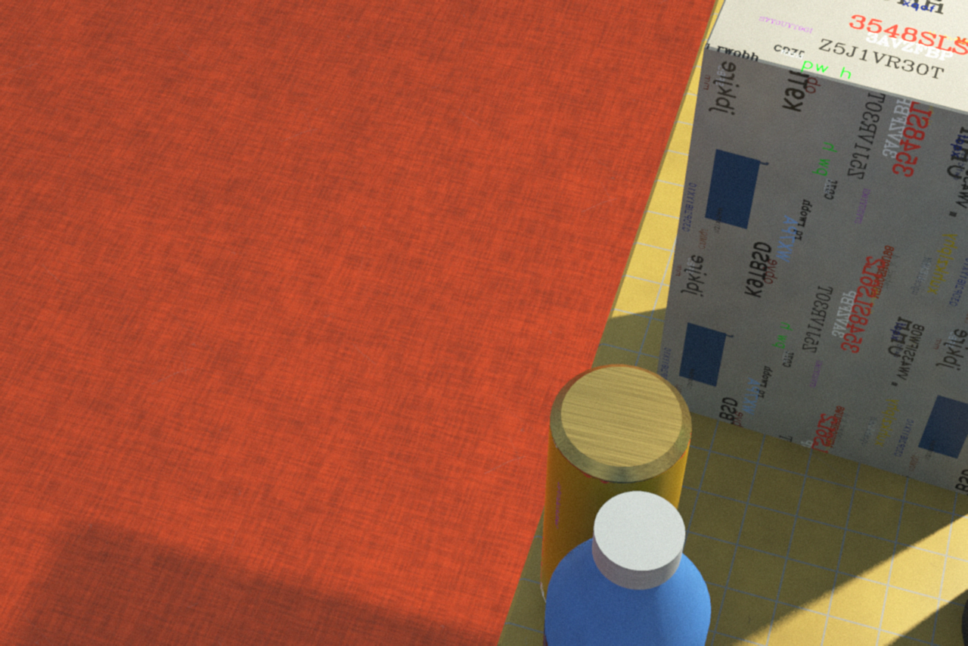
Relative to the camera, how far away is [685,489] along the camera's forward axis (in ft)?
2.47

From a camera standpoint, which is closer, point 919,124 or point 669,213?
point 919,124

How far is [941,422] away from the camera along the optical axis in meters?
0.72

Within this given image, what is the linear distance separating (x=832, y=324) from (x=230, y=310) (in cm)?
127.5

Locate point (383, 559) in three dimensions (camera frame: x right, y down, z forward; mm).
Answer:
(-103, 242, 1698)

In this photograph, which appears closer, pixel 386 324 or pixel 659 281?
pixel 659 281

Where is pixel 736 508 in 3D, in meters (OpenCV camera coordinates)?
(0.114, 0.084, 0.747)

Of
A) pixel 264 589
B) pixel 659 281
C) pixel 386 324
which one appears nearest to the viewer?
pixel 659 281

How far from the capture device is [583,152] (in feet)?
6.70

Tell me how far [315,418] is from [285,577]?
0.641 feet

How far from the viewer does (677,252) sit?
694 mm

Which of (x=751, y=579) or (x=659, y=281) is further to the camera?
(x=659, y=281)

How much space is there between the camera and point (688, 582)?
56.9 cm

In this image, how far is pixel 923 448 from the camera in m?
0.74

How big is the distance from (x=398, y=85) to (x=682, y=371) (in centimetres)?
140.9

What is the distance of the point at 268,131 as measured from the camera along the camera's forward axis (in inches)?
81.26

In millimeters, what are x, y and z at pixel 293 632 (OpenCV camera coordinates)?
(-189, 307, 1648)

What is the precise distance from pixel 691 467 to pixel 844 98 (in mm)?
222

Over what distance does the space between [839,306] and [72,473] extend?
1.24 m

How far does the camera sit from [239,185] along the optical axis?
200.9cm

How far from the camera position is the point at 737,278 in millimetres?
694

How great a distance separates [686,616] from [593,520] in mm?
72

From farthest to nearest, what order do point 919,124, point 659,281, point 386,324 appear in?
point 386,324 → point 659,281 → point 919,124
